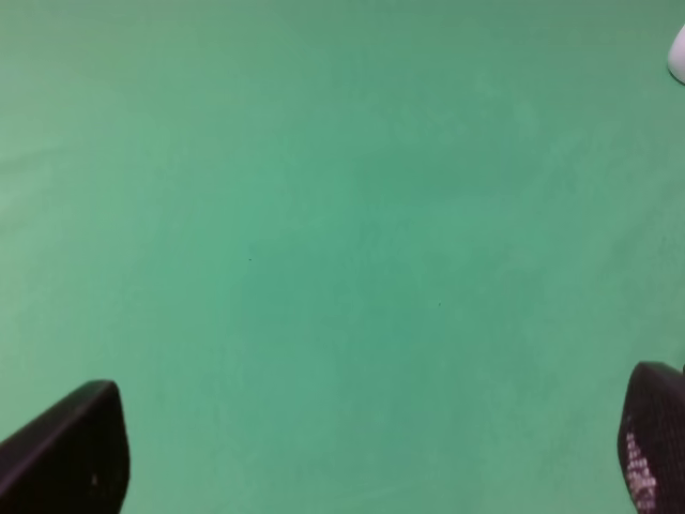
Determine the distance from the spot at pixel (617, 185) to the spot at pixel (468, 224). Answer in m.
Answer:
Looks like 0.107 metres.
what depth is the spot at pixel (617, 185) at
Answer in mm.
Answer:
About 434 millimetres from the camera.
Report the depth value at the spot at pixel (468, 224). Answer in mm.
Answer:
That's 415 millimetres.
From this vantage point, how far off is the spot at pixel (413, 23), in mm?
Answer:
It's roughly 512 millimetres from the lens.
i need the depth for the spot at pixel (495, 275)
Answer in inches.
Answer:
I'd estimate 15.6 inches.
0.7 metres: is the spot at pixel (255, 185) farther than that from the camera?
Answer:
No.
